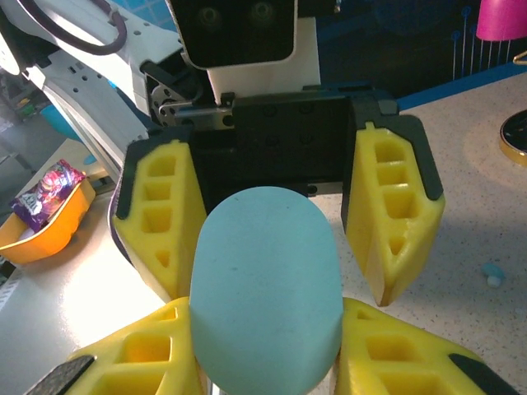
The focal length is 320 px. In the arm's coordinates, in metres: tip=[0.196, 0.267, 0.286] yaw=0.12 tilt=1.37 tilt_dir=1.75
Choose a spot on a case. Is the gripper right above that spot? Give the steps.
Case: pixel (265, 280)
Where the gripper would land: (269, 320)
Gap right in the image: about 0.005 m
Gap up in the image: about 0.000 m
Image right, in the arm's axes = (cos(yaw), sin(yaw)) = (cos(0.12), sin(0.12)) = (0.993, 0.120)
Image up, in the arm's axes = (-sin(yaw), cos(yaw)) = (-0.120, 0.993)
Move = gap right * image right + gap up * image up = 0.005 * (0.993, 0.120) + 0.000 * (-0.120, 0.993) = (0.005, 0.001) m
Target = tip + move = (0.196, 0.267) + (0.005, 0.001) = (0.201, 0.268) m
Length of the move = sqrt(0.005^2 + 0.001^2) = 0.005 m
Lined up (within 0.02 m)? 0.005 < 0.02, so yes
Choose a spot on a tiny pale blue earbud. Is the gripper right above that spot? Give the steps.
Tiny pale blue earbud: pixel (492, 274)
Where the gripper would land: (269, 320)
Gap right in the image: about 0.178 m
Gap up in the image: about 0.172 m
Image right, in the arm's axes = (cos(yaw), sin(yaw)) = (cos(0.12), sin(0.12)) = (0.993, 0.120)
Image up, in the arm's axes = (-sin(yaw), cos(yaw)) = (-0.120, 0.993)
Move = gap right * image right + gap up * image up = 0.178 * (0.993, 0.120) + 0.172 * (-0.120, 0.993) = (0.156, 0.192) m
Target = tip + move = (0.196, 0.267) + (0.156, 0.192) = (0.352, 0.459) m
Length of the move = sqrt(0.156^2 + 0.192^2) = 0.247 m
Lined up (within 0.02 m)? 0.247 >= 0.02, so no
